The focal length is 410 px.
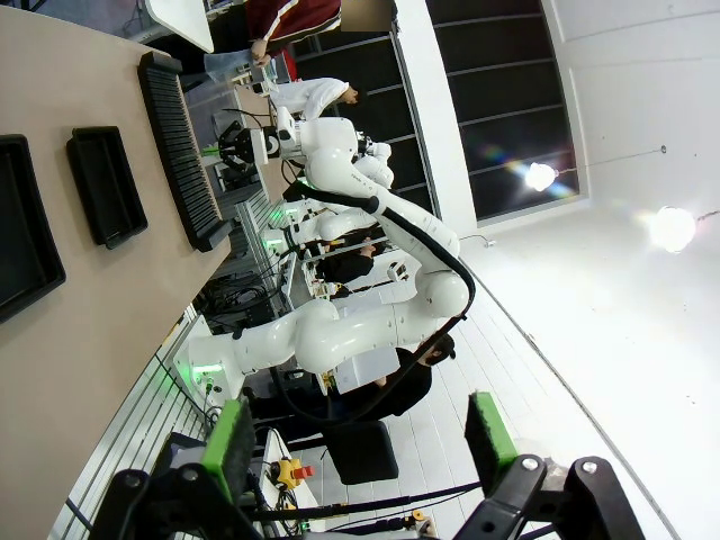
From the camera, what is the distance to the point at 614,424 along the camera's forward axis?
2.080 metres

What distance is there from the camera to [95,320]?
0.477 meters

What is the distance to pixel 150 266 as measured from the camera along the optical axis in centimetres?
66.9

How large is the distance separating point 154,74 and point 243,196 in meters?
1.440

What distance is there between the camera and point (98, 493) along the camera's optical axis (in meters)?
0.497

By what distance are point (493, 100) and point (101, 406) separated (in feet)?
17.251

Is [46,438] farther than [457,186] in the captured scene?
No

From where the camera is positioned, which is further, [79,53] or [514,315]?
[514,315]

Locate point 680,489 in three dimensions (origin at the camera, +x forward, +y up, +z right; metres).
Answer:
(1.472, -1.166, 1.734)

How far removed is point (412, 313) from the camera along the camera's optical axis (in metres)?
0.952

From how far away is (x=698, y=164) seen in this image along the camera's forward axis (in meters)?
2.744

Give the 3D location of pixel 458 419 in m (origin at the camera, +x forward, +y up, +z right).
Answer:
(2.678, -1.008, 0.684)

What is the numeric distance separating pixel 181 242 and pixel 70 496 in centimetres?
56.8

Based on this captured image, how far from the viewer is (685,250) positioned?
314.1 cm

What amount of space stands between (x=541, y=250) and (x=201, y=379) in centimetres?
411.7

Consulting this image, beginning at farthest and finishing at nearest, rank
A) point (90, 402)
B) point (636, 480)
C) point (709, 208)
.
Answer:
point (709, 208), point (636, 480), point (90, 402)

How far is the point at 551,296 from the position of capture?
3.465 m

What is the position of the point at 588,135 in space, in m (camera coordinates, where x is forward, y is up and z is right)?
(4.347, 1.764, 2.871)

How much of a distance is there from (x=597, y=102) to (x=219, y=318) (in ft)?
15.224

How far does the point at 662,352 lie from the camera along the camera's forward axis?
7.706 ft

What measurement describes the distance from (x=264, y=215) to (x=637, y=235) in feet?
12.757

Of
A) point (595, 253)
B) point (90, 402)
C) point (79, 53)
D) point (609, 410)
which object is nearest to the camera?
point (90, 402)
